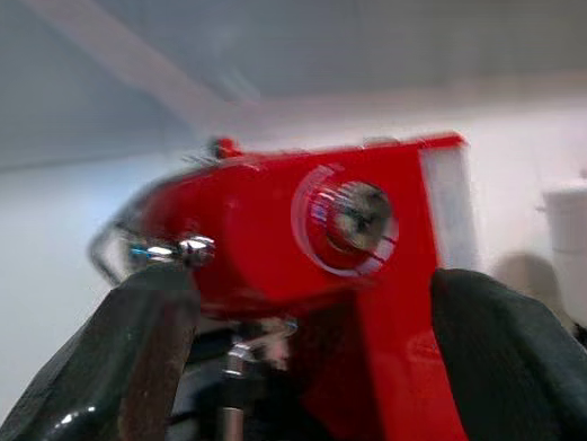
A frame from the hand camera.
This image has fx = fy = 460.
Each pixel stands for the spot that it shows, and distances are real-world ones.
(1) How much is the distance from the spot at (583, 38) to the spot at (296, 241)? Use a full sentence.
Solution: The straight-line distance between the spot at (583, 38) and the spot at (296, 241) is 878 mm.
(2) Roughly how far is the spot at (549, 16) from the spot at (383, 329) in the actual scene? Use a full sentence.
Solution: The direct distance between the spot at (549, 16) and the spot at (383, 329) works out to 807 mm.
(3) Is the spot at (515, 375) nearer the camera than the spot at (549, 16), or is it the reverse? Use a full sentence.
Solution: Comparing how far the spot at (515, 375) and the spot at (549, 16) are from the camera, the nearer is the spot at (515, 375).
